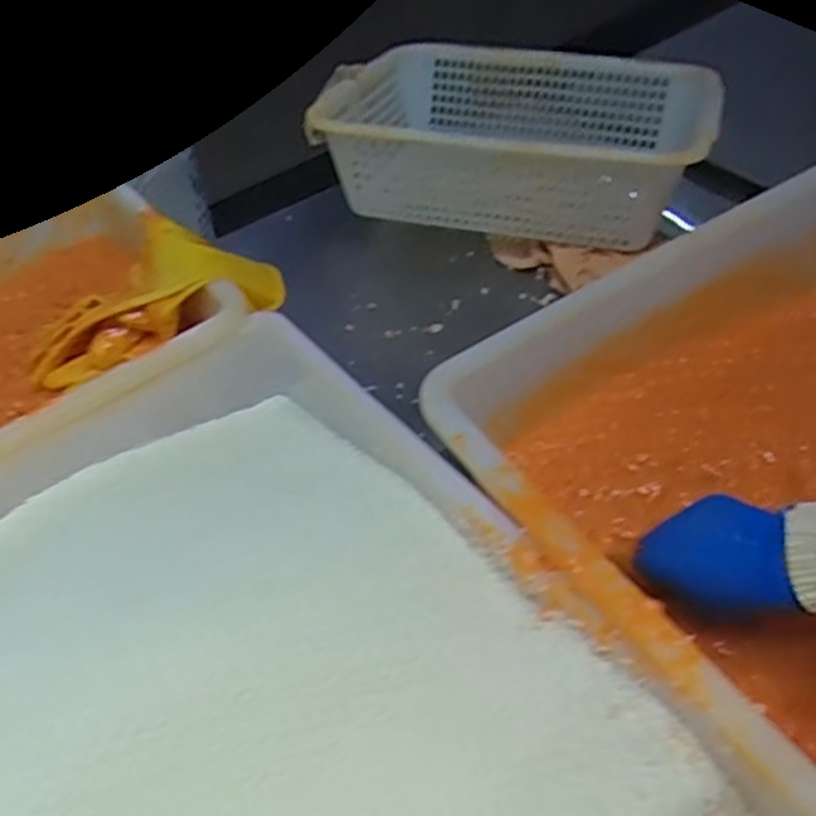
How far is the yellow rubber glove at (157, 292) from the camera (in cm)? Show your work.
Opposite edges: (31, 370), (280, 273)
Real span ≈ 26.4 cm
Span in pixels = √((280 - 31)² + (370 - 273)²) = 267 px
Focal length ≈ 780 px
Depth = focal length × real span / span in pixels = 780 × 26.4 / 267 = 77.1 cm
